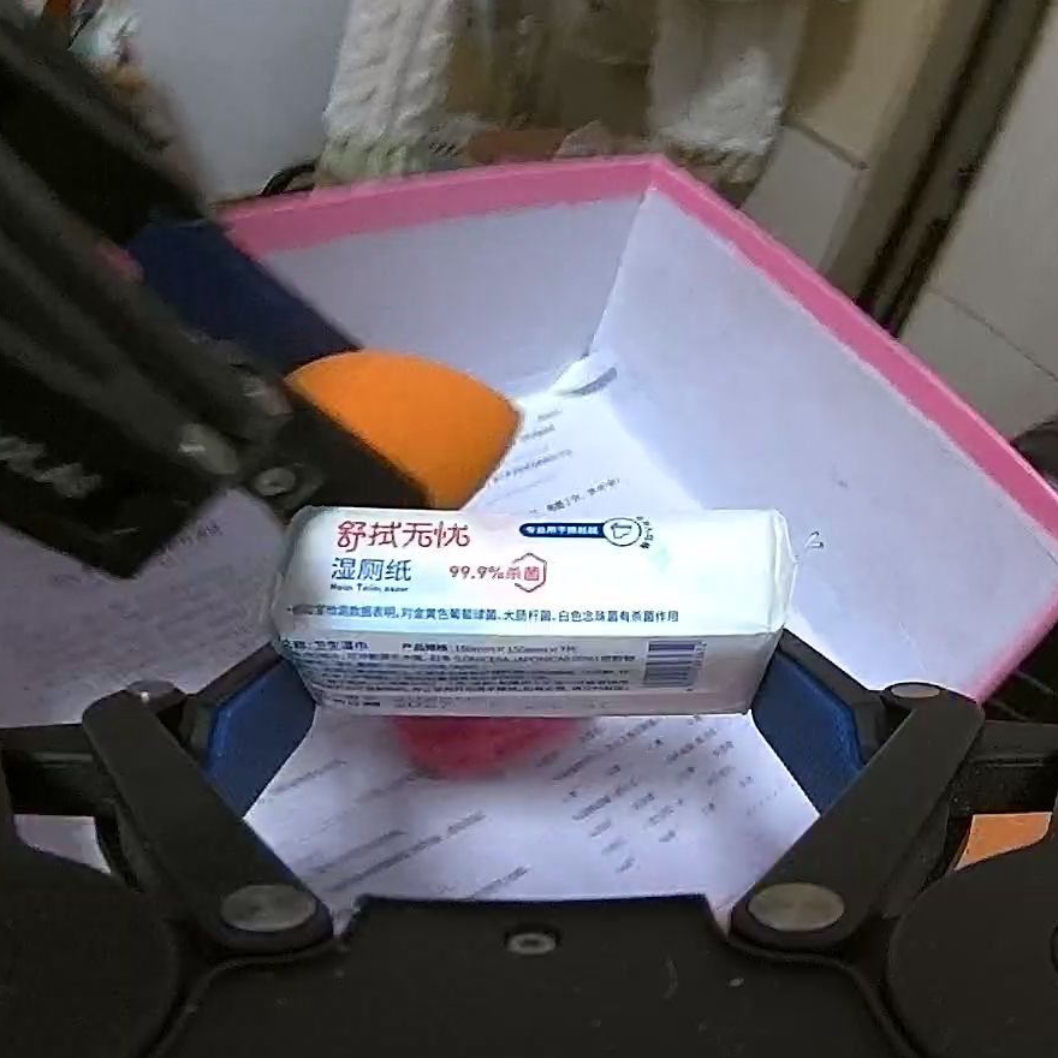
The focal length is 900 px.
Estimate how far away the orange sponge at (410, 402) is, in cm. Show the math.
Physical size ≈ 3.7 cm
Edge pixels: (349, 351), (492, 472)
Size in pixels = √((492 − 349)² + (472 − 351)²) = 187 px
Depth = focal length × physical size ÷ size in pixels = 900 × 3.7 ÷ 187 = 17.8 cm
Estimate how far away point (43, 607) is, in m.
0.25
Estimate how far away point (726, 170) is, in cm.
114.5
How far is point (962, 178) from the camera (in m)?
0.86
